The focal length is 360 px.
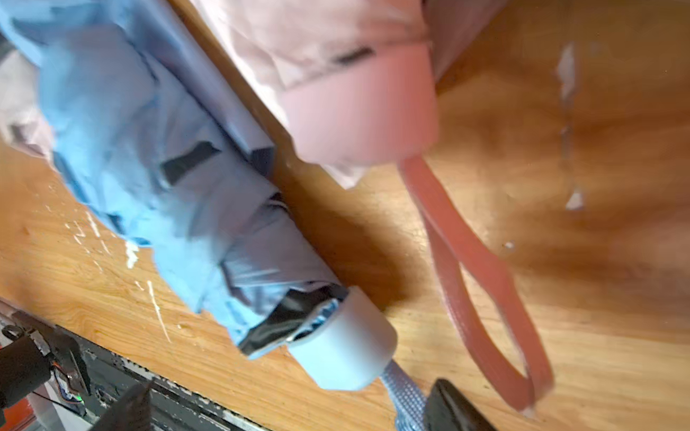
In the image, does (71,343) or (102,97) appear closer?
(102,97)

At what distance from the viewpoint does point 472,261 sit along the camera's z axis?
0.288 feet

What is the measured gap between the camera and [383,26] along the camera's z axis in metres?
0.081

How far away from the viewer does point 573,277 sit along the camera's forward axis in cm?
12.1

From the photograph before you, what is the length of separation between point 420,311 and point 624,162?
0.079m

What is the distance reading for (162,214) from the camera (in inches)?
4.81

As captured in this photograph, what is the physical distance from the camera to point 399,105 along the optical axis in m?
0.087

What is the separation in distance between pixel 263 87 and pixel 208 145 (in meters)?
0.030

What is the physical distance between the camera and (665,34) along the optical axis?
0.306ft

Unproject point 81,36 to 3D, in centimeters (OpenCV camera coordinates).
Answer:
(-10.9, -6.9, 13.0)

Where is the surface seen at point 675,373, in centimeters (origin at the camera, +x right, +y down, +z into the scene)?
(9.2, 4.1, 11.9)

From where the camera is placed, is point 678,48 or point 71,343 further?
point 71,343

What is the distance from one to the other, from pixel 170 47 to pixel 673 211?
18.0 centimetres

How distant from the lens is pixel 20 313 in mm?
453

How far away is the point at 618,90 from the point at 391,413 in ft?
0.483

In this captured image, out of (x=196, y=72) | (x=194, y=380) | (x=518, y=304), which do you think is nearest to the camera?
(x=518, y=304)

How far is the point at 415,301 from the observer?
0.149m

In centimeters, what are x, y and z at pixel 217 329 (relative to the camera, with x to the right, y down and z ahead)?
(-8.4, 6.8, 22.4)

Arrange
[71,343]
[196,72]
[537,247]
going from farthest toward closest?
[71,343], [196,72], [537,247]

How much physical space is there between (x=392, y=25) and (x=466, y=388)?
0.131 metres

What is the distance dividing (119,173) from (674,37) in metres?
0.163

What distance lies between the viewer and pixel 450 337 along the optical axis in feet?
0.484
